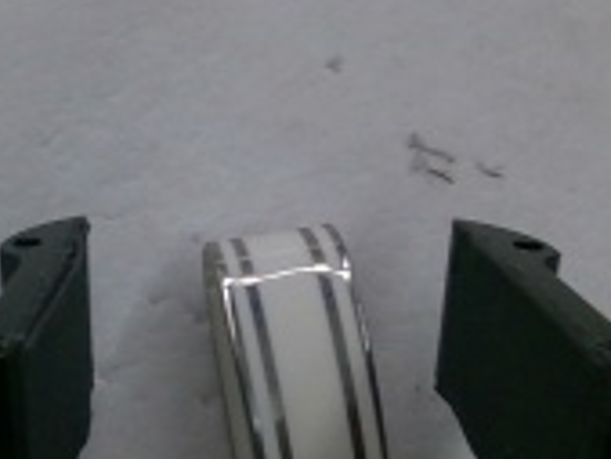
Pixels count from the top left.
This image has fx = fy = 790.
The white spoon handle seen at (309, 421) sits ninety-five millimetres from the camera.
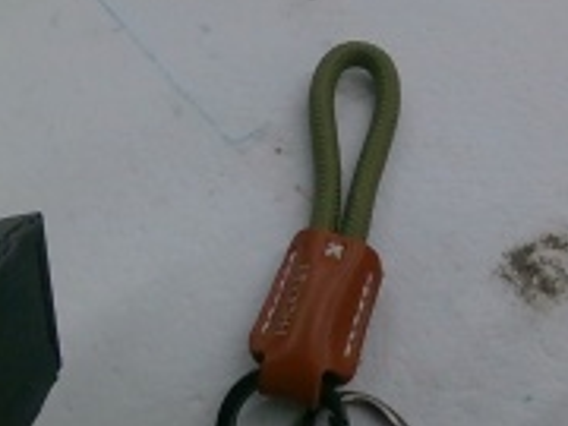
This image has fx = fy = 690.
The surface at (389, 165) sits one hundred eighty-five millimetres from the camera.
